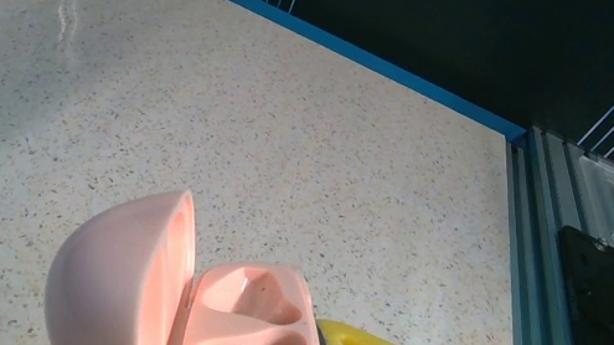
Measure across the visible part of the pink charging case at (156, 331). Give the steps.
True span ~ 3.8 cm
Edge pixels: (48, 331), (316, 331)
Span in the image = 316 - 48 = 268 px
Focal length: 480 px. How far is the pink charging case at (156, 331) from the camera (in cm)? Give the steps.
Depth = focal length * true span / span in the image = 480 * 3.8 / 268 = 6.8 cm
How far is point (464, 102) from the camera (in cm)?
65.6
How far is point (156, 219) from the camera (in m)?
0.069
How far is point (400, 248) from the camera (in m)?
0.391
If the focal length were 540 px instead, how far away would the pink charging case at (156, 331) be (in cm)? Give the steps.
Depth = focal length * true span / span in the image = 540 * 3.8 / 268 = 7.7 cm
